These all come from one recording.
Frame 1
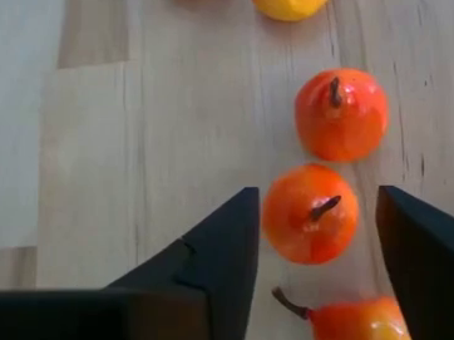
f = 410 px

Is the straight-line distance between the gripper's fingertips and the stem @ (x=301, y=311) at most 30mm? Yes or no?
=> No.
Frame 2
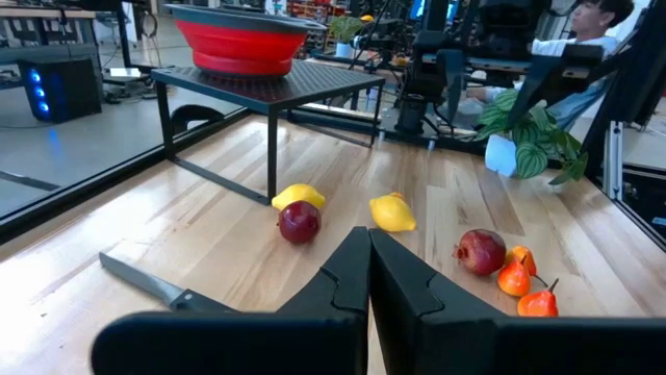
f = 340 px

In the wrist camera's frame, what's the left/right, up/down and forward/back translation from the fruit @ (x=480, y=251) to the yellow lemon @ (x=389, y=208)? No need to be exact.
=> Left 87mm / up 42mm / forward 59mm.
